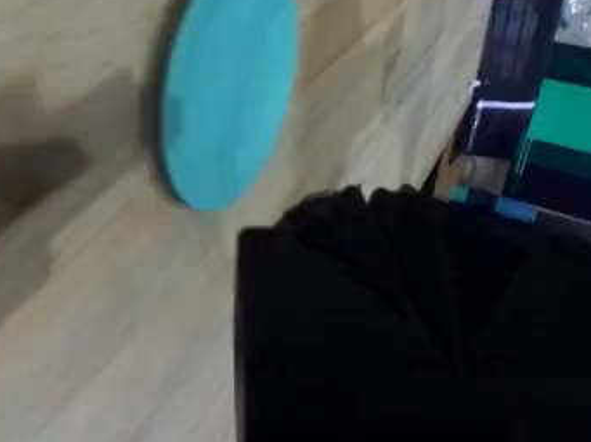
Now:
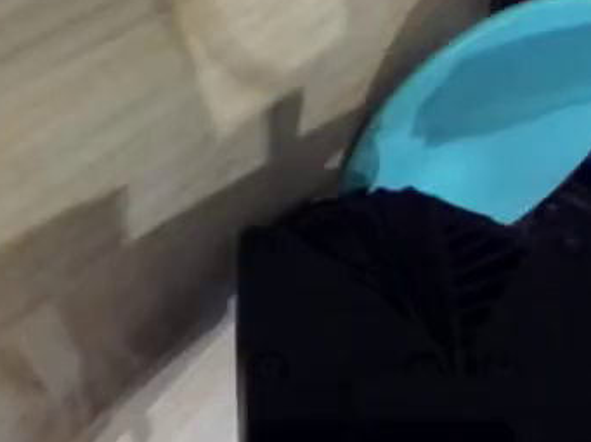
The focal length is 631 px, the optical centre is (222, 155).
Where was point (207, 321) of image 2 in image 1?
[65, 192]
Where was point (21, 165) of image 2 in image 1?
out of view
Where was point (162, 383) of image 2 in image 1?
[29, 242]
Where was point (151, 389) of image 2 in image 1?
[20, 244]
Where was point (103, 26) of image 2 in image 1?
out of view
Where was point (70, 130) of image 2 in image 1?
out of view
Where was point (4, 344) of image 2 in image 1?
out of view
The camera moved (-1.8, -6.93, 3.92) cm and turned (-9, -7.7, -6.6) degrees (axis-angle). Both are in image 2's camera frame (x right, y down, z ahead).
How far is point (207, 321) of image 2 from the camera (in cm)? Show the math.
In image 1: (65, 192)
Lens distortion: small
With the camera's turn undone = (65, 192) rotated by (9, 7.7, 6.6) degrees = (155, 80)
Disparity in y = 80 − 321 = -241 px
Pixels from centre = 80 − 155 = -75 px
Depth = (focal length × move down − pixels from centre × move ahead) / disparity = (631 × (-6.93) − (-75) × 3.92) / (-241) = (-4372.83 − (-294)) / (-241) = -4078.83 / (-241) = 16.9 cm
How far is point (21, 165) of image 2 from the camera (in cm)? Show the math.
In image 1: out of view, so can't triangulate
Depth ≈ 9.3 cm
